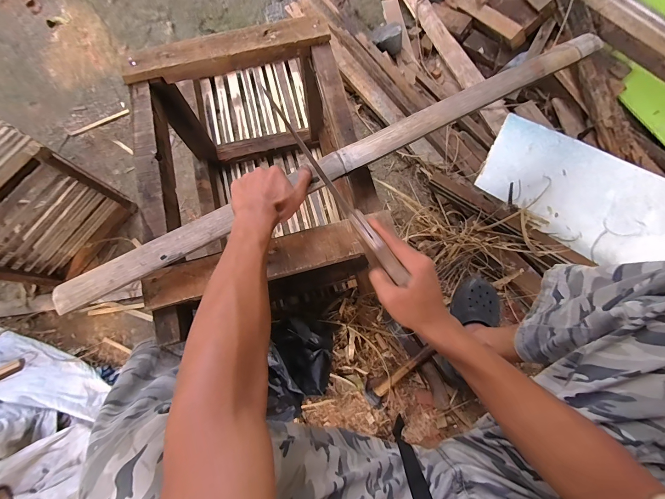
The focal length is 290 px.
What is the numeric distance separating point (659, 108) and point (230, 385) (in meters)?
1.27

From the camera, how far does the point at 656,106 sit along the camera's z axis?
82.2 centimetres

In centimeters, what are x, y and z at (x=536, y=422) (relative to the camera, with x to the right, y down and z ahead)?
(21.1, 17.9, 30.2)

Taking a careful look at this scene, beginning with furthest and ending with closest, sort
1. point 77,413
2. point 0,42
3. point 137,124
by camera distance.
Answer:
point 0,42 → point 77,413 → point 137,124

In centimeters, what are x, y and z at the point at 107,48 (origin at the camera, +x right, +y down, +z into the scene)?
(-78.3, -69.8, 101.4)

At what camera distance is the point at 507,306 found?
81.0cm

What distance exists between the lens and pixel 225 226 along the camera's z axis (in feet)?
1.42

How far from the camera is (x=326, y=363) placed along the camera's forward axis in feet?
2.29

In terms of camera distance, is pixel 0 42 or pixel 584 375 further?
pixel 0 42

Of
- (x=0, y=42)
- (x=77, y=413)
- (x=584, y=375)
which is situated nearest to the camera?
(x=584, y=375)

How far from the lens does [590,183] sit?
79.6 cm

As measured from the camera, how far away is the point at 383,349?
79.4cm

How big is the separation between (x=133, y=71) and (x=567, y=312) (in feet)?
2.87

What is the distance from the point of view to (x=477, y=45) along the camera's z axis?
0.94m

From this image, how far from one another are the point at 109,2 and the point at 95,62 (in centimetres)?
25.7

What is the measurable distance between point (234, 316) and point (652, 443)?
0.47 metres

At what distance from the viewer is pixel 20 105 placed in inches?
38.24

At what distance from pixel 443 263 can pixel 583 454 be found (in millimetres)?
556

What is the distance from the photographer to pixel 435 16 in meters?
0.96

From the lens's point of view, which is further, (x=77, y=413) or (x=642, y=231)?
(x=642, y=231)

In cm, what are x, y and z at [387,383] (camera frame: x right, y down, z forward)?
(14.2, 34.4, 74.7)

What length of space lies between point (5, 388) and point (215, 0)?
53.56 inches

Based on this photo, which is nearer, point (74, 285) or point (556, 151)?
point (74, 285)
